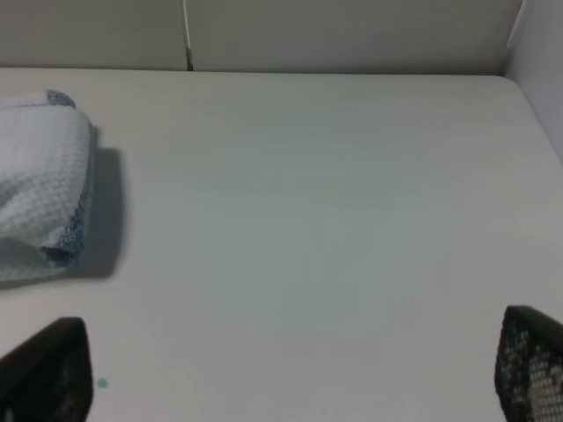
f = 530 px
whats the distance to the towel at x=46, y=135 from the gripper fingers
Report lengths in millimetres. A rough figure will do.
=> 413
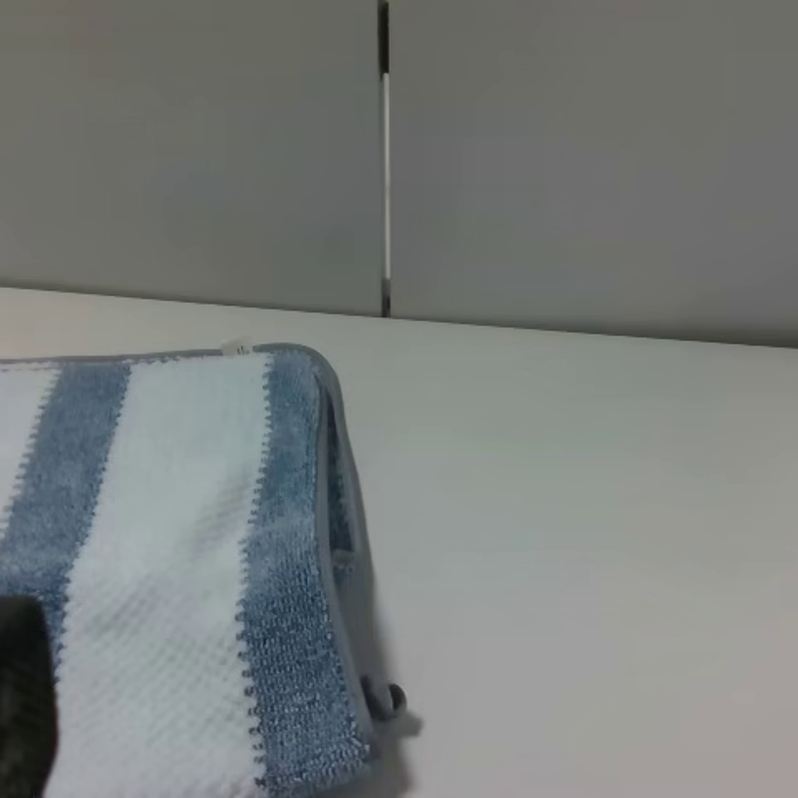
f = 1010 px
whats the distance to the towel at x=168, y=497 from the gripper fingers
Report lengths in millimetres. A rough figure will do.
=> 431
